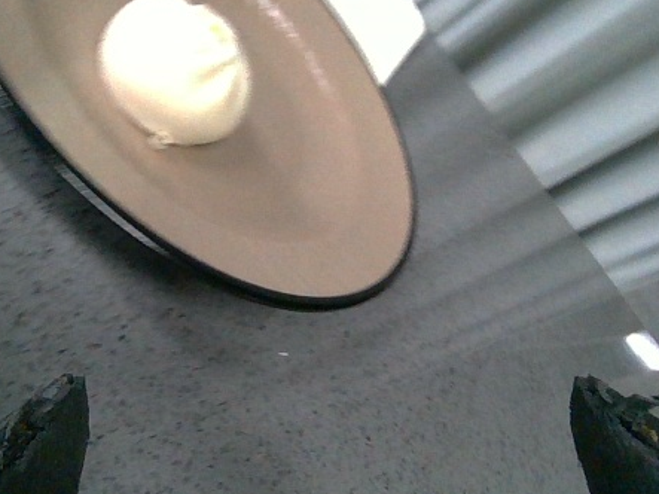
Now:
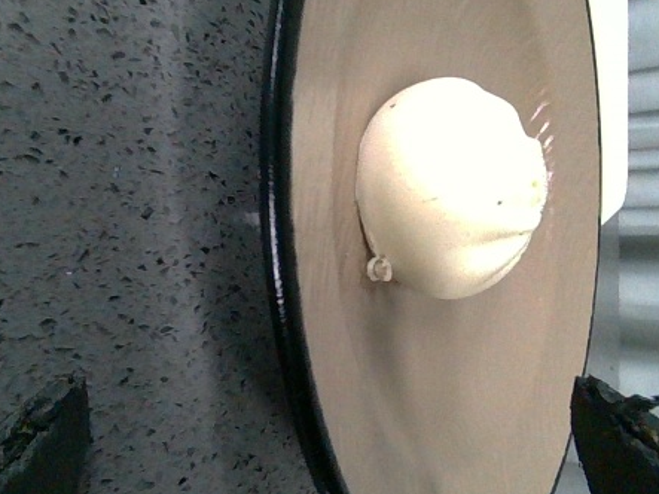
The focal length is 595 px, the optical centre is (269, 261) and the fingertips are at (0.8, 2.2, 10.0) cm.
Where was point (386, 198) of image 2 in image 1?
[134, 95]
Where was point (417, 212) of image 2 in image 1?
[154, 89]
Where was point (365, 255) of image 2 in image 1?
[144, 138]
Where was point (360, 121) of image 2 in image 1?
[91, 66]
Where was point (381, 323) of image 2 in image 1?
[197, 178]
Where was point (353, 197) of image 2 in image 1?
[114, 109]
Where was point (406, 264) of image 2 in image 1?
[176, 125]
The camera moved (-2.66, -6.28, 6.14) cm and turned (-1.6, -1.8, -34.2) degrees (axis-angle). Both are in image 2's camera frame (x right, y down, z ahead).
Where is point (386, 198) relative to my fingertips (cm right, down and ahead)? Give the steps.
Same point in image 1: (134, 95)
Lens distortion: small
Corrected for the turn = (134, 95) rotated by (1.6, 1.8, 34.2) degrees = (273, 36)
Disparity in y = 36 - 198 = -162 px
Pixels from centre = 36 - 261 = -225 px
Depth = (focal length * move down - pixels from centre * move ahead) / disparity = (595 * (-6.28) - (-225) * 6.14) / (-162) = (-3736.6 - (-1381.5)) / (-162) = -2355.1 / (-162) = 14.5 cm
Right of the camera = (x - centre x) * depth / focal length = (386 - 269) * 14.5 / 595 = 2.9 cm
Down from the camera = (y - centre y) * depth / focal length = (198 - 261) * 14.5 / 595 = -1.5 cm
Offset = (right, down, depth) - fingertips = (2.9, -1.5, 14.5) - (0.8, 2.2, 10.0) = (2.1, -3.7, 4.5) cm
Would closing now pinch that exact spot? no
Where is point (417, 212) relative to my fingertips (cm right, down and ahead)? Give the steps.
Same point in image 1: (154, 89)
Lens distortion: small
Corrected for the turn = (154, 89) rotated by (1.6, 1.8, 34.2) degrees = (293, 42)
Disparity in y = 42 - 212 = -170 px
Pixels from centre = 42 - 261 = -219 px
Depth = (focal length * move down - pixels from centre * move ahead) / disparity = (595 * (-6.28) - (-219) * 6.14) / (-170) = (-3736.6 - (-1344.66)) / (-170) = -2391.94 / (-170) = 14.1 cm
Right of the camera = (x - centre x) * depth / focal length = (417 - 269) * 14.1 / 595 = 3.5 cm
Down from the camera = (y - centre y) * depth / focal length = (212 - 261) * 14.1 / 595 = -1.2 cm
Offset = (right, down, depth) - fingertips = (3.5, -1.2, 14.1) - (0.8, 2.2, 10.0) = (2.7, -3.4, 4.1) cm
Would closing now pinch that exact spot? no
